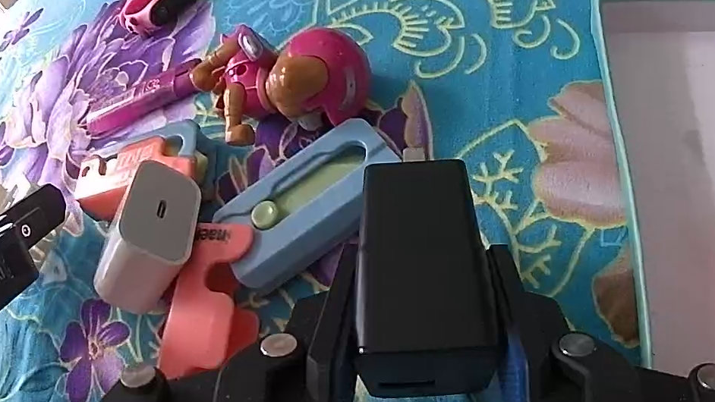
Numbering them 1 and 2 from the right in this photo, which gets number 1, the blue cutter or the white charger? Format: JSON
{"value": "the blue cutter"}

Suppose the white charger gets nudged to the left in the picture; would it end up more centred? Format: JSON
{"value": "no"}

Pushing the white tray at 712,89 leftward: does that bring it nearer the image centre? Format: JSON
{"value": "yes"}

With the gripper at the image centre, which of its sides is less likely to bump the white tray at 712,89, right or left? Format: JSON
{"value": "left"}

